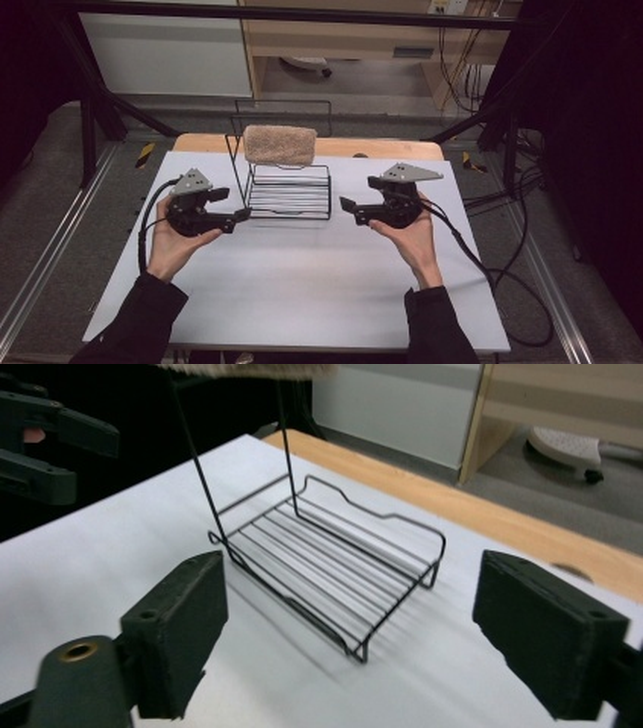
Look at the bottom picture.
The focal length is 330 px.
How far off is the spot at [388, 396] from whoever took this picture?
1511 mm
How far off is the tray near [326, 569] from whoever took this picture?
362 mm
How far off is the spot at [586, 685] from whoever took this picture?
65 mm
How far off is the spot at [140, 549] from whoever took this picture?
410 mm
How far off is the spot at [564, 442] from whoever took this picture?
1503 mm
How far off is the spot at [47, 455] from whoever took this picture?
1220 mm
